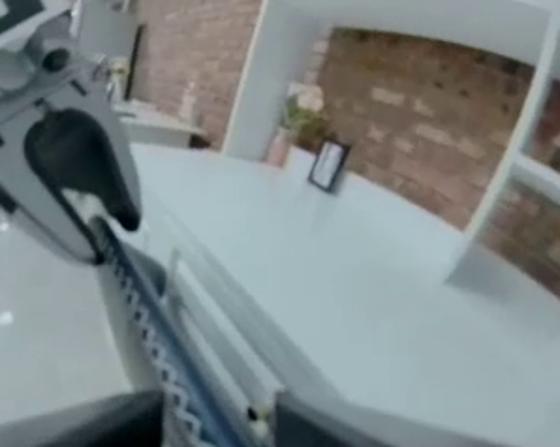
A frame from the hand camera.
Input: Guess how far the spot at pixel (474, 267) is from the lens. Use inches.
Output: Maybe 23.6 inches.
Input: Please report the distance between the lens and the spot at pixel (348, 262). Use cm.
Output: Somewhere near 45.5 centimeters.
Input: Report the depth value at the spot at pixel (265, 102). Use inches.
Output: It's about 36.1 inches away.
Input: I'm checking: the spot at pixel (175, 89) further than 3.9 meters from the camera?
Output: no
